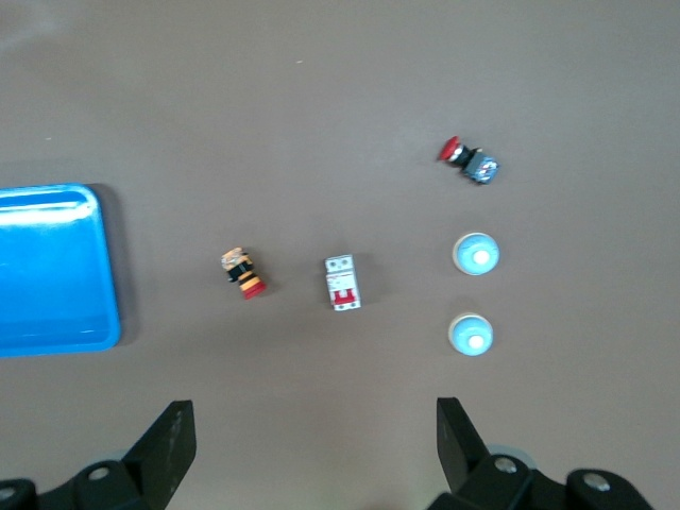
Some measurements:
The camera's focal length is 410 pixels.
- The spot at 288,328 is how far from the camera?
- 65.8 cm
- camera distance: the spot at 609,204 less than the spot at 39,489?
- Yes
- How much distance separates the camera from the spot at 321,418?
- 68.0 cm
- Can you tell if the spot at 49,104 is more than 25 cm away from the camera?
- Yes
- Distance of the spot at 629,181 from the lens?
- 59.4 cm
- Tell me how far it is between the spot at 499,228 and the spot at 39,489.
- 90.7 cm
